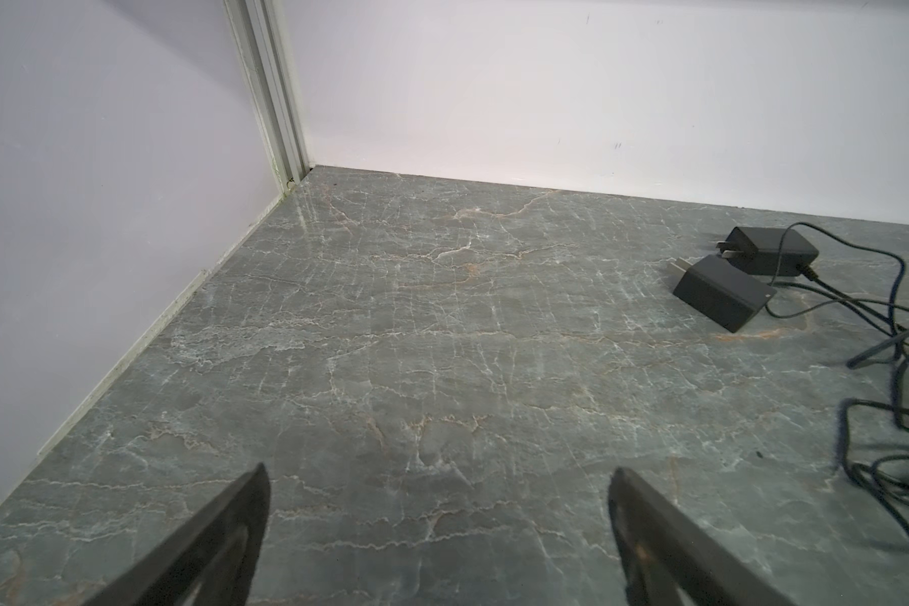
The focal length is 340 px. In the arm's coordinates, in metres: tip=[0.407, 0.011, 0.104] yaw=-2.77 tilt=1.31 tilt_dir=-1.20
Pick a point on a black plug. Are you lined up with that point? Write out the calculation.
Black plug: pixel (715, 287)
Spot straight below the gripper: (426, 579)
Gap right in the picture ≈ 0.215 m
Gap up in the picture ≈ 0.155 m
Picture right, in the arm's axes = (cos(yaw), sin(yaw)) = (cos(-2.77), sin(-2.77)) = (-0.932, -0.363)
Picture up, in the arm's axes = (-sin(yaw), cos(yaw)) = (0.363, -0.932)
Move = gap right · picture right + gap up · picture up = 0.215 · (-0.932, -0.363) + 0.155 · (0.363, -0.932) = (-0.144, -0.223) m
New position = tip + move = (0.407, 0.011) + (-0.144, -0.223) = (0.263, -0.212) m
Length of the move = √((-0.144)² + (-0.223)²) = 0.265 m
Lined up (within 0.02 m)? 0.265 ≥ 0.02, so no
